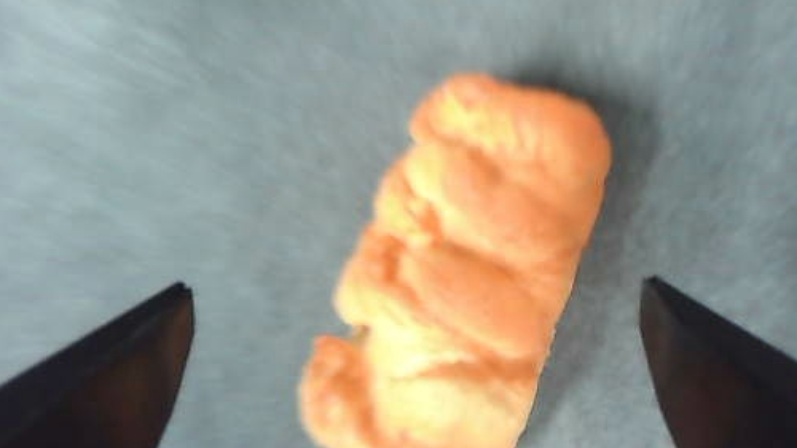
### Determine the axial distance between the fingertips and the bread.
4.8 centimeters

### Is the pointing axis of your fingers within 5 centimeters of the bread? True or false?
true

